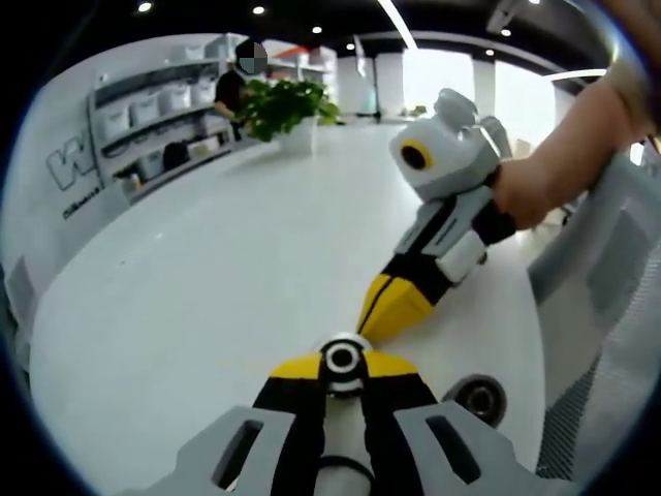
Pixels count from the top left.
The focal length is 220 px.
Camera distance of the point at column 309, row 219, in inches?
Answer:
12.0
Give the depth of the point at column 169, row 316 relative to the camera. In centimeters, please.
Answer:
17.5
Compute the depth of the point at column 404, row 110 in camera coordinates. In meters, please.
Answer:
3.588
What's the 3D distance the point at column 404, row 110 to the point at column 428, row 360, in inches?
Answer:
186.4
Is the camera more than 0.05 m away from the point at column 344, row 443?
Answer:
Yes
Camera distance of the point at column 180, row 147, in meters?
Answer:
1.460
